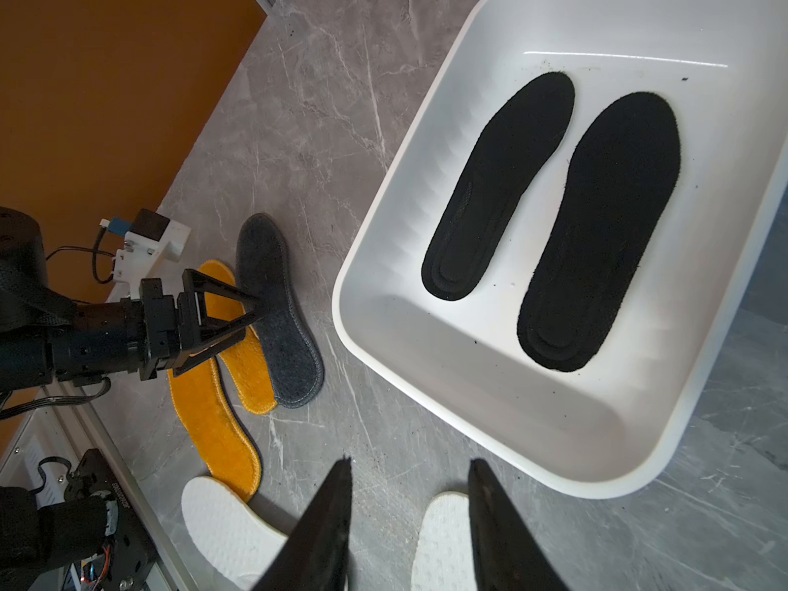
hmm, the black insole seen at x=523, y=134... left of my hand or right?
Right.

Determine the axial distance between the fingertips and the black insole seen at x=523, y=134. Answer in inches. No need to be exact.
11 inches.

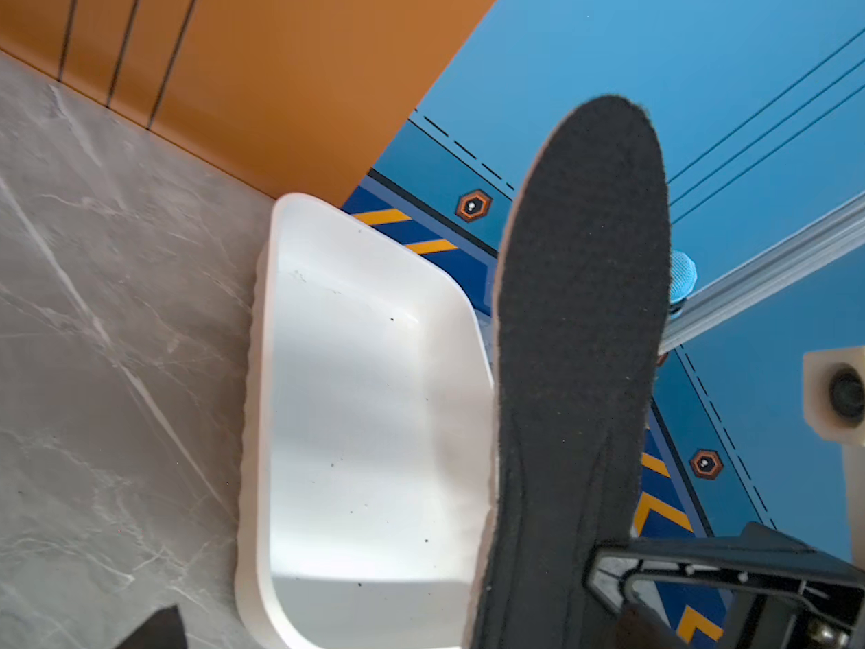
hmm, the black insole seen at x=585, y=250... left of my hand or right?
Right.

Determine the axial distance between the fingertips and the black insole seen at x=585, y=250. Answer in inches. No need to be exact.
4 inches.

